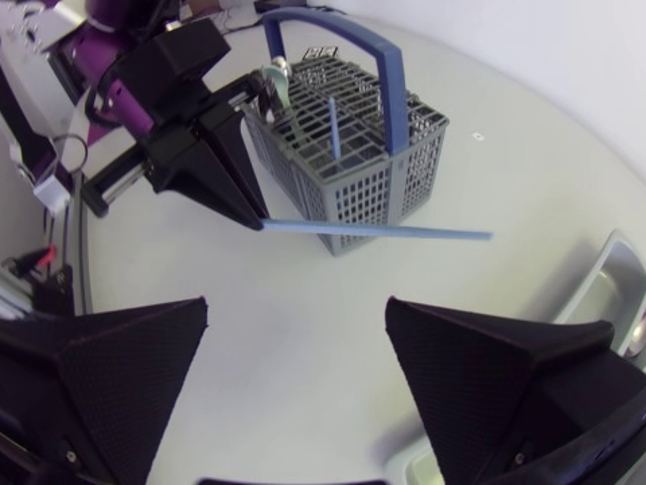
Of the spot at 334,155 and the spot at 160,88, the more remote from the camera is the spot at 334,155.
From the spot at 160,88 to the spot at 195,325 it is 5.0 in.
From the camera's viewpoint, the farther of the spot at 374,369 and the spot at 486,115 is the spot at 486,115.
